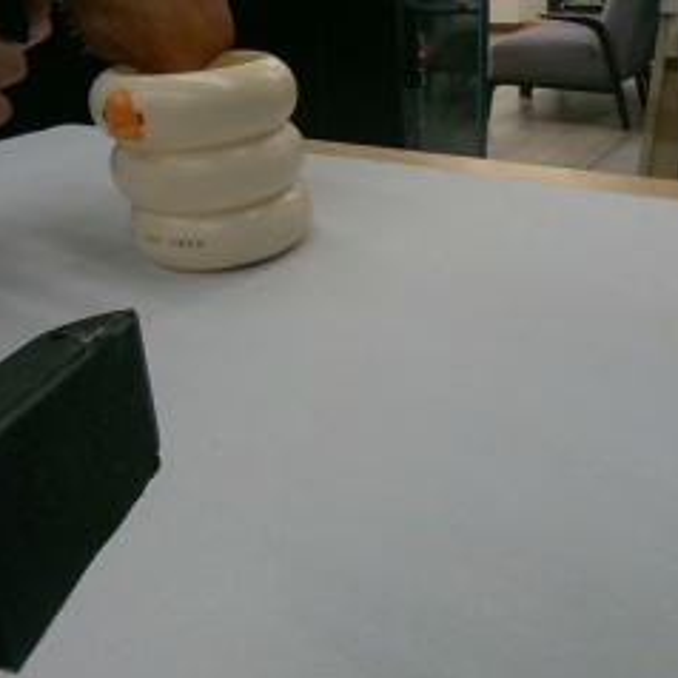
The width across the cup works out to 10 cm.
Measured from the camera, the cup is 30 cm away.
